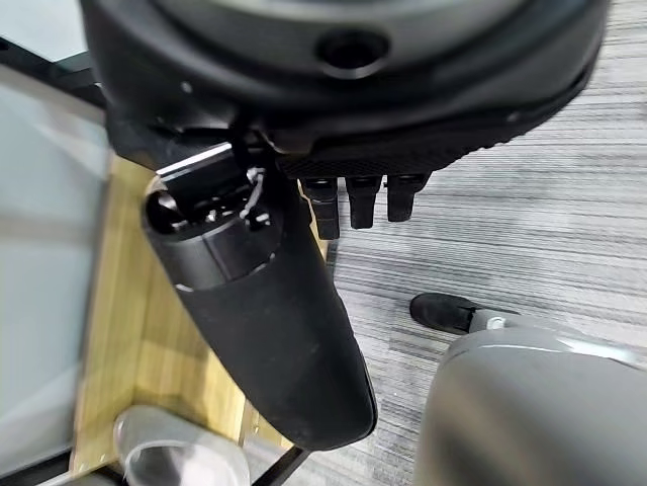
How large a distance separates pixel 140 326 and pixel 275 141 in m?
0.556

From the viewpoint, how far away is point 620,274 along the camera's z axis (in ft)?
1.610

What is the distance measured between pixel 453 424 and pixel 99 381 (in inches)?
20.44

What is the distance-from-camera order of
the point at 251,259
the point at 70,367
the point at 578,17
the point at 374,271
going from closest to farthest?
the point at 578,17 < the point at 251,259 < the point at 70,367 < the point at 374,271

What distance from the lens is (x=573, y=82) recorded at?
0.049 metres

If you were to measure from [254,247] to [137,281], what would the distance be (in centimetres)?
52.7

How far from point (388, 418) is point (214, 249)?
650 millimetres

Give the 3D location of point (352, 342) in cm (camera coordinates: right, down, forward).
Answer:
(0.9, 2.6, 8.8)

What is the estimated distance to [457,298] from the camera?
1.849 ft

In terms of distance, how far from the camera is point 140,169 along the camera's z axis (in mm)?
488

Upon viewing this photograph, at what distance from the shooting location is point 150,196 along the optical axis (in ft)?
0.201

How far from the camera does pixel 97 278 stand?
1.516 feet

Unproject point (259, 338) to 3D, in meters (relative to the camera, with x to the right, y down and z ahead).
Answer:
(-0.015, 0.020, 0.070)

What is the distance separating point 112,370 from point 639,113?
0.939 m

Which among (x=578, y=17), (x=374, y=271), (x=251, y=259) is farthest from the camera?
(x=374, y=271)

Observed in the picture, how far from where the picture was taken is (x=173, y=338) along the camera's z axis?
1.512 ft

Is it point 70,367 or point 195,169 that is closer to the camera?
point 195,169

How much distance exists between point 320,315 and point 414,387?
0.589 meters

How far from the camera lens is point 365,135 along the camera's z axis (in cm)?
5.3

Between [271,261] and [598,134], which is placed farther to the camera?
[598,134]

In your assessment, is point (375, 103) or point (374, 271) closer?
point (375, 103)

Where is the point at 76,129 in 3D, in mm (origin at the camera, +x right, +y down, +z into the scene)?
(-351, -175, 436)

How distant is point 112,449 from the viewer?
48.3 cm
